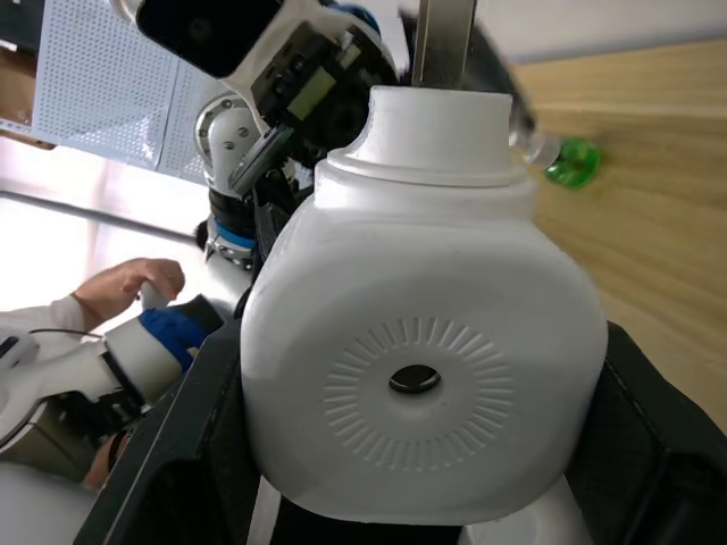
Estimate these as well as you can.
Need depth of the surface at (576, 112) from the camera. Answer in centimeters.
44.2cm.

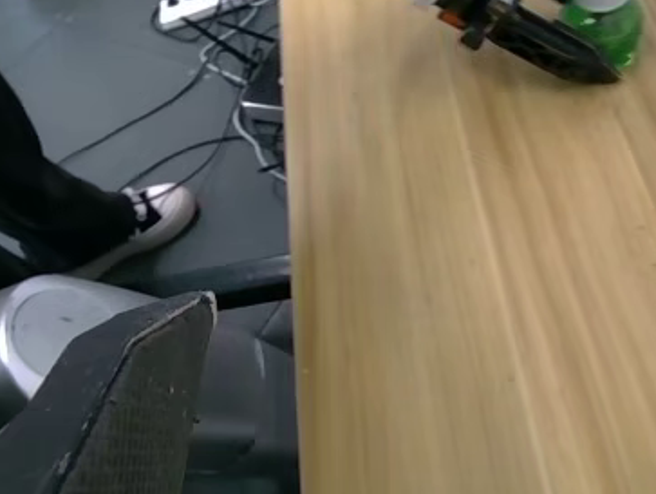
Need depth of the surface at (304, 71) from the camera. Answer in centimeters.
44.0cm.

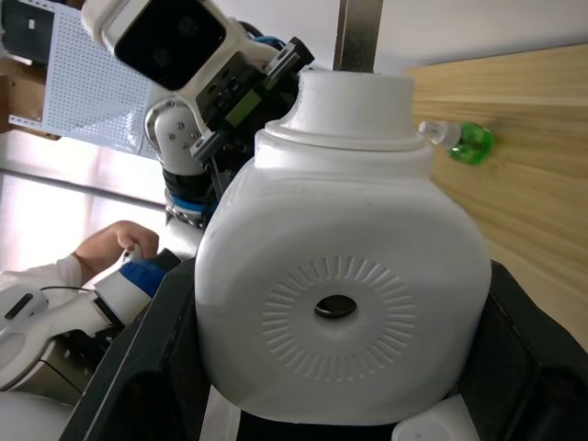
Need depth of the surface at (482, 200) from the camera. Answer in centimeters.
39.1cm.

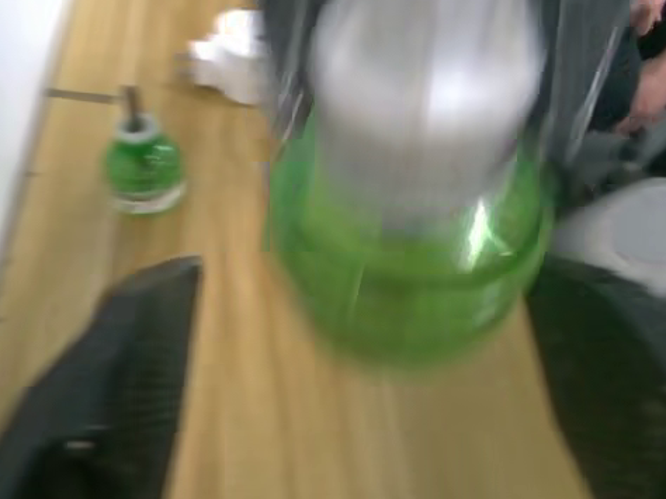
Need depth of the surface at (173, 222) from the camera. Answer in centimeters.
31.6cm.

